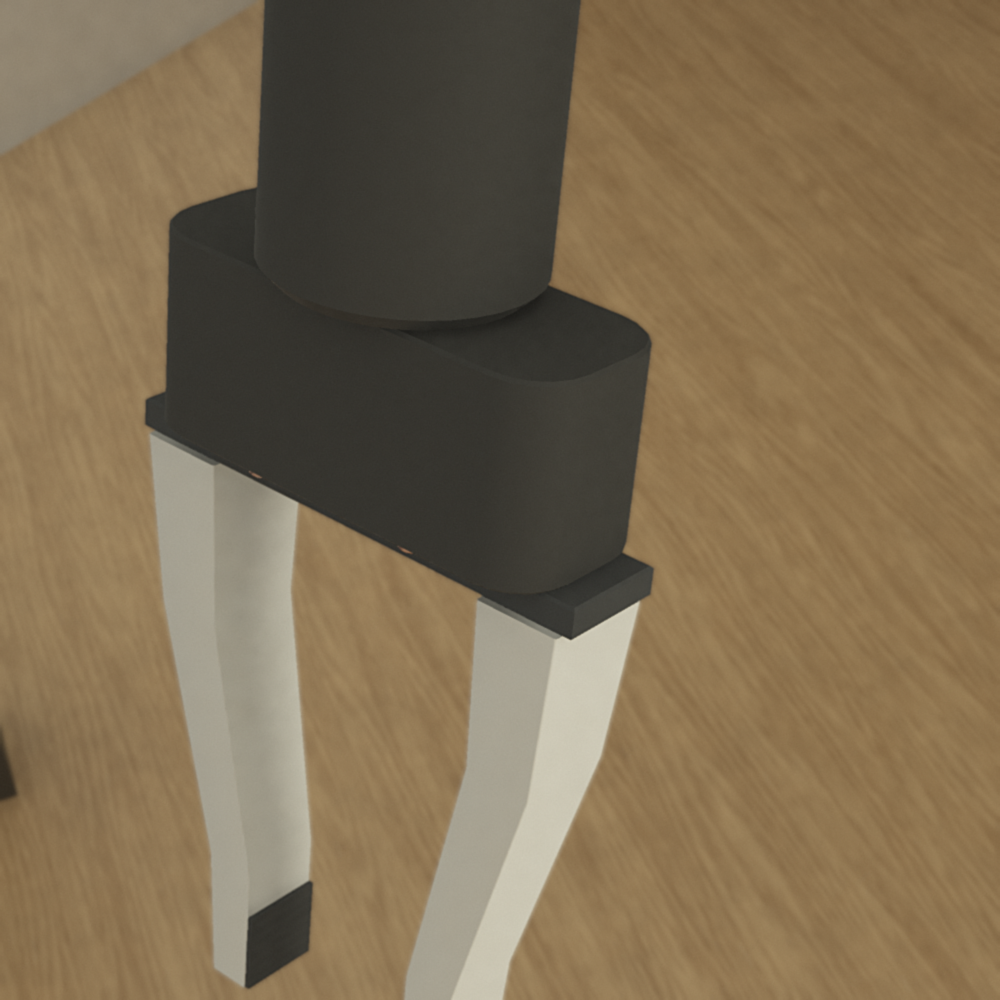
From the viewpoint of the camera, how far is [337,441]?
1.255 ft

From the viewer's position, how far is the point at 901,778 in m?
1.930

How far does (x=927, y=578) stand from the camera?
214.2 centimetres

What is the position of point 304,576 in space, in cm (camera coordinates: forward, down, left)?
(227.2, 7.3, 18.7)

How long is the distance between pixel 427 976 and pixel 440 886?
21mm

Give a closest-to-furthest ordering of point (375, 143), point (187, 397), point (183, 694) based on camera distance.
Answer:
point (375, 143) → point (187, 397) → point (183, 694)

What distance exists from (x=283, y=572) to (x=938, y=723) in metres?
1.600

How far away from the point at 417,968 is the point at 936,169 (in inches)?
96.71

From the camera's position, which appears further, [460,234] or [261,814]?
[261,814]

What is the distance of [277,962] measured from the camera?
1.531 ft

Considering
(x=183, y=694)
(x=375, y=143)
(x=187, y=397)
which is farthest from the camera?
(x=183, y=694)

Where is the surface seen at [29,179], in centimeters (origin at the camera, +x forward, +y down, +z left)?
(308.3, -41.6, 61.1)

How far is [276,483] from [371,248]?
0.180 ft

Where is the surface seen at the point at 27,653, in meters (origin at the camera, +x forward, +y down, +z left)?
(2.229, 0.144, 0.443)

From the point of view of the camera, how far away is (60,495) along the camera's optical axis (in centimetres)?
244.8

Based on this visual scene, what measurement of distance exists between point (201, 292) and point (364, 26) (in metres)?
0.068

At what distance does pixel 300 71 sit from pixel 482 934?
0.155 meters

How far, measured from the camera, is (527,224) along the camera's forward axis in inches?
14.35

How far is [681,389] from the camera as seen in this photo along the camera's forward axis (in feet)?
8.063

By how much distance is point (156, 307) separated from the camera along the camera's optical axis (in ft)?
9.031

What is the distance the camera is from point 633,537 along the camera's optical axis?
225.4 centimetres

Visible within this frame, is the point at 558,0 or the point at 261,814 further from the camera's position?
the point at 261,814

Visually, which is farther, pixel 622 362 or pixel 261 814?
pixel 261 814
